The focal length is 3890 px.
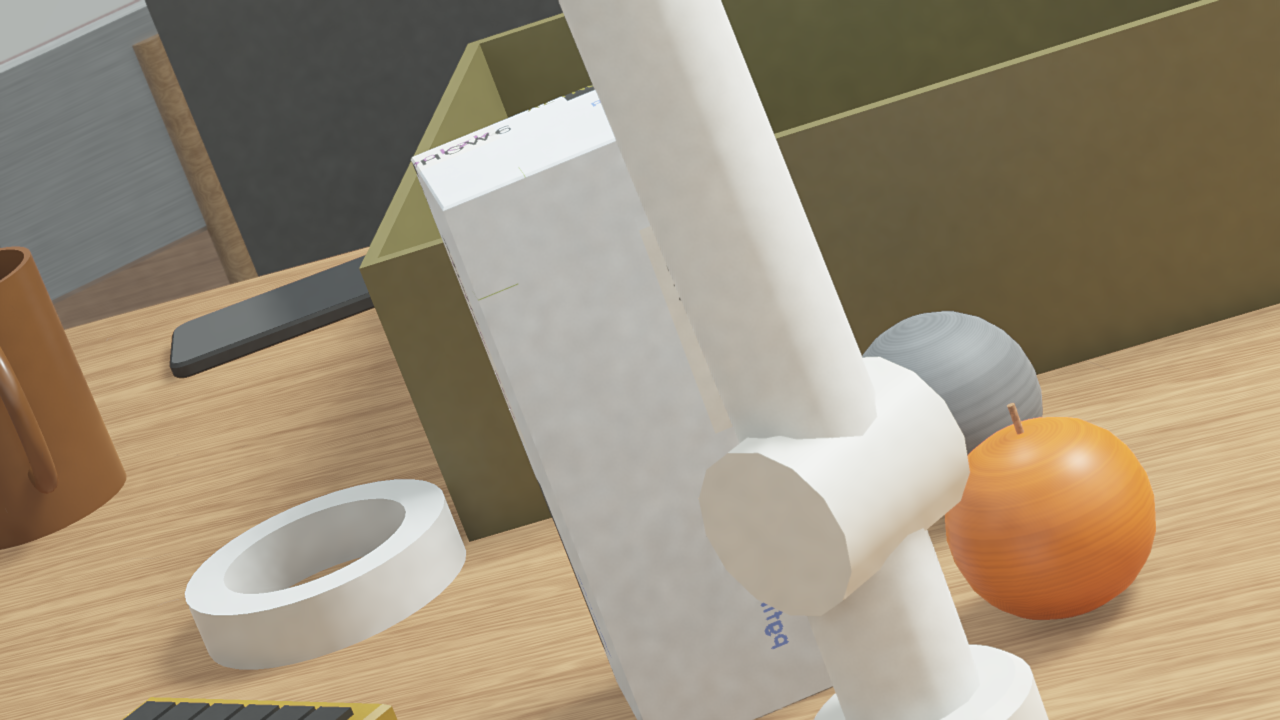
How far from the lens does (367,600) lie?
1.467m

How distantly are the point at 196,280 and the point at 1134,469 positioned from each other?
4504 millimetres

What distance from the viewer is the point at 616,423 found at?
48.92 inches

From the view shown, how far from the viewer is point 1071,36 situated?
1.732 metres

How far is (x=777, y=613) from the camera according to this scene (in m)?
1.270

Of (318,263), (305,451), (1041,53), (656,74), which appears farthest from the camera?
(318,263)

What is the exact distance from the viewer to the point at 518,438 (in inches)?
59.41

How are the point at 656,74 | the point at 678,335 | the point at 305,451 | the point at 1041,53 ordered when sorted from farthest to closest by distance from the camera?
the point at 305,451 > the point at 1041,53 > the point at 678,335 > the point at 656,74

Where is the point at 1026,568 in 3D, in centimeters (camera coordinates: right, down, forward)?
(12.3, 6.6, 123.7)

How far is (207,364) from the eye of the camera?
1867mm

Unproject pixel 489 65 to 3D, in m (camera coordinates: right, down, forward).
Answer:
(-0.068, -0.134, 1.764)

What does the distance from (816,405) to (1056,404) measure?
1.130 feet

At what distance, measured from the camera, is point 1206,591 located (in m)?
1.249

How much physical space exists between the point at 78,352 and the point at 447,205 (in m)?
0.799

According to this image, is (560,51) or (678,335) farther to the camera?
(560,51)

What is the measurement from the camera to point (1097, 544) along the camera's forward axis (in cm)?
123.4

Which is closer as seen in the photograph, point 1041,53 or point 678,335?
point 678,335

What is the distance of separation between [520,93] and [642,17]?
0.689 m

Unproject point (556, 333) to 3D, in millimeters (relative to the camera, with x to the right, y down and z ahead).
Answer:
(-26, -8, 1231)

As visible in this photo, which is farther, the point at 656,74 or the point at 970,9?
the point at 970,9

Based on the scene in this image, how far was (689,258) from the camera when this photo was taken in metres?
1.106

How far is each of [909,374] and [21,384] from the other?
662 mm
